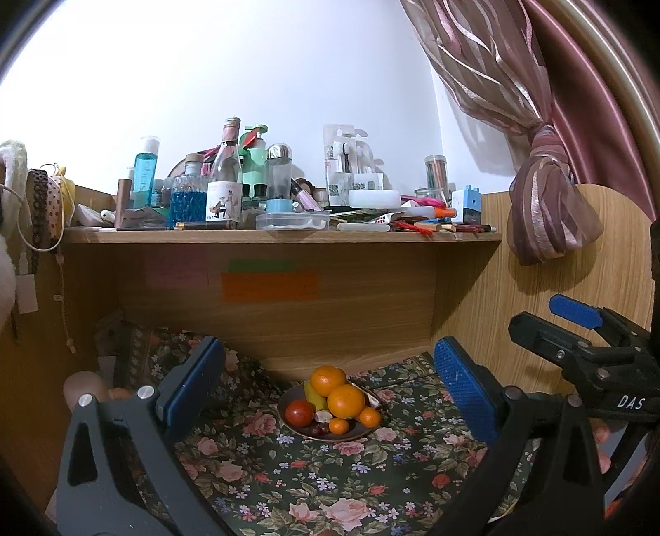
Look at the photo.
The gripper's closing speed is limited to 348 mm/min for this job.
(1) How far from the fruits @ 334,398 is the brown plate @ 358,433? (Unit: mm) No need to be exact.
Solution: about 75 mm
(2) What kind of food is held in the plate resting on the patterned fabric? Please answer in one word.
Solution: Fruit
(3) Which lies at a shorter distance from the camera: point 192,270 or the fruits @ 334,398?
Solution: the fruits @ 334,398
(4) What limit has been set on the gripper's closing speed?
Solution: The closing speed is limited to 348 mm/min.
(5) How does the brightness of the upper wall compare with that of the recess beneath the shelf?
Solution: The upper wall is brightly lit, whereas the recess beneath the shelf is noticeably dimmer.
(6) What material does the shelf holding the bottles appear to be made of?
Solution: The shelf appears to be made of wood or a wood-effect board.
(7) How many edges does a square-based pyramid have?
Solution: Eight edges
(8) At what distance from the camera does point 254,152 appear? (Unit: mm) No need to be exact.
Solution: about 411 mm
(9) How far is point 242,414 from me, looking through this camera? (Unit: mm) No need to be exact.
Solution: about 387 mm
